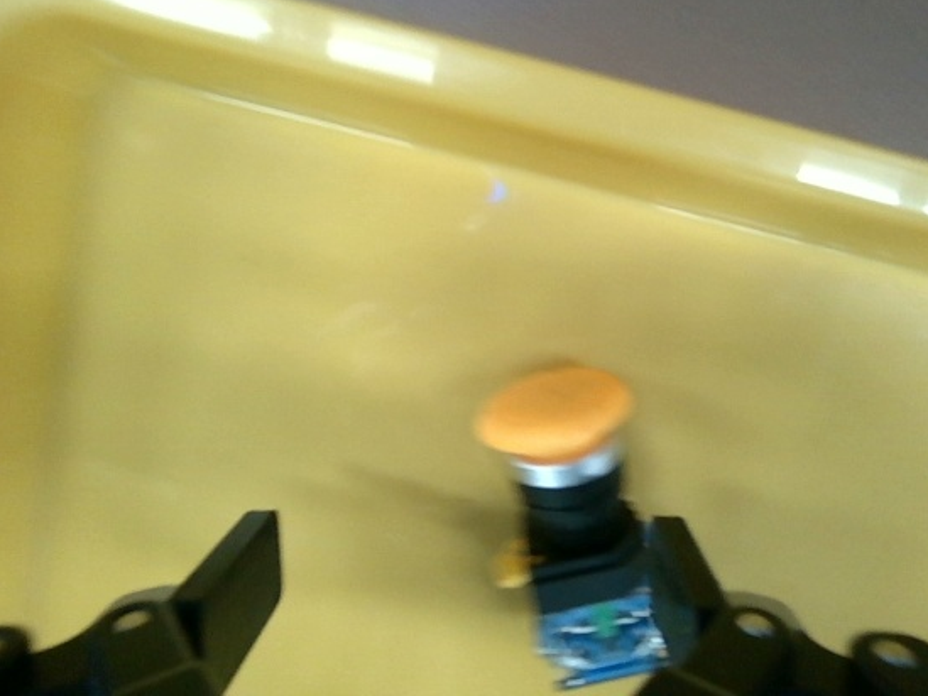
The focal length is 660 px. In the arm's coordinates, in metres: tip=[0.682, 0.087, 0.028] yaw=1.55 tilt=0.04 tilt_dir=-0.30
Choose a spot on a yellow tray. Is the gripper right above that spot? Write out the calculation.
Yellow tray: pixel (279, 227)
Where the gripper would land: (478, 480)
Error right in the picture ~ -0.053 m
Error up in the picture ~ 0.075 m
Picture right, in the arm's axes = (cos(yaw), sin(yaw)) = (cos(1.55), sin(1.55)) = (0.021, 1.000)
Picture up, in the arm's axes = (-sin(yaw), cos(yaw)) = (-1.000, 0.021)
Move = error right * picture right + error up * picture up = -0.053 * (0.021, 1.000) + 0.075 * (-1.000, 0.021) = (-0.076, -0.051) m
Goal = tip + move = (0.682, 0.087) + (-0.076, -0.051) = (0.606, 0.036) m
Distance to move = sqrt((-0.076)**2 + (-0.051)**2) = 0.092 m
Lined up (within 0.02 m)? 0.092 >= 0.02, so no
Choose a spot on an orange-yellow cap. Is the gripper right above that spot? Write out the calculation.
Orange-yellow cap: pixel (553, 416)
Where the gripper would land: (478, 480)
Error right in the picture ~ 0.020 m
Error up in the picture ~ 0.027 m
Picture right, in the arm's axes = (cos(yaw), sin(yaw)) = (cos(1.55), sin(1.55)) = (0.021, 1.000)
Picture up, in the arm's axes = (-sin(yaw), cos(yaw)) = (-1.000, 0.021)
Move = error right * picture right + error up * picture up = 0.020 * (0.021, 1.000) + 0.027 * (-1.000, 0.021) = (-0.027, 0.021) m
Goal = tip + move = (0.682, 0.087) + (-0.027, 0.021) = (0.655, 0.108) m
Distance to move = sqrt((-0.027)**2 + 0.021**2) = 0.034 m
Lined up (within 0.02 m)? 0.034 >= 0.02, so no
